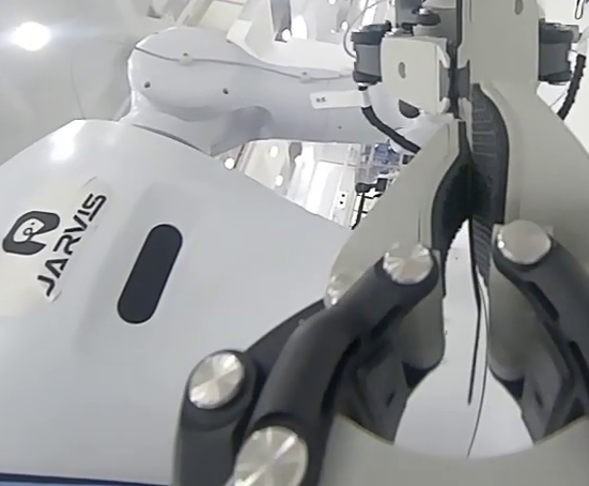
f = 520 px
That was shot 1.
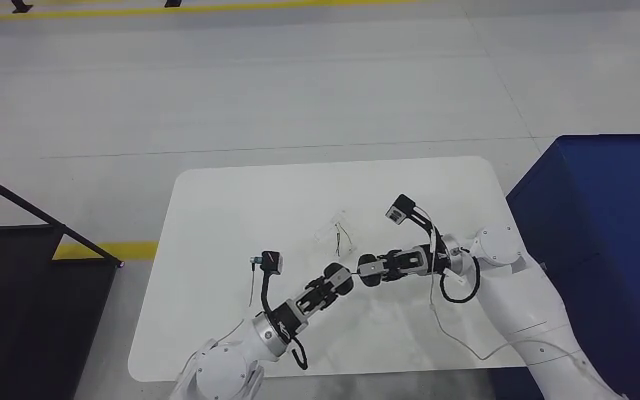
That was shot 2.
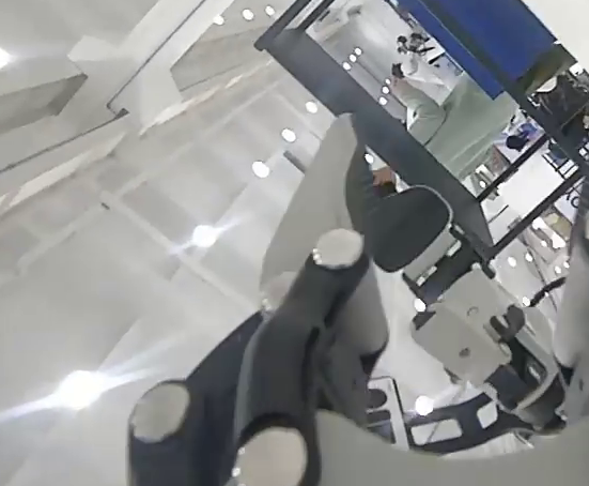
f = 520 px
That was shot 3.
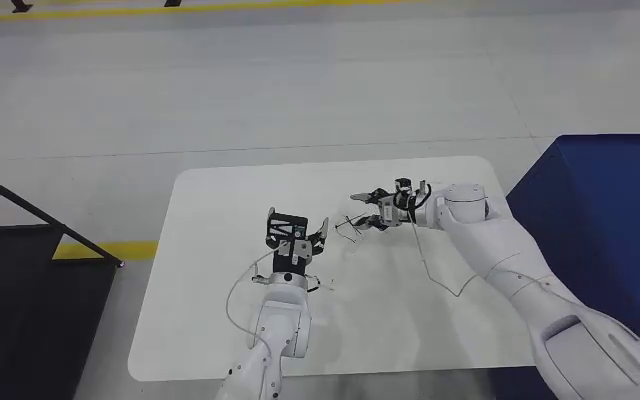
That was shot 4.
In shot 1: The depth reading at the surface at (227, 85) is 21 inches.
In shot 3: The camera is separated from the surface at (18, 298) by 173 inches.
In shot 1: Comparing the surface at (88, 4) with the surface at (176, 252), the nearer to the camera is the surface at (176, 252).
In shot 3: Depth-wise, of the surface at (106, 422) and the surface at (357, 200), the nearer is the surface at (357, 200).
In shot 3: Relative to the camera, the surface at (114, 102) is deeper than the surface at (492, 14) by 166 inches.
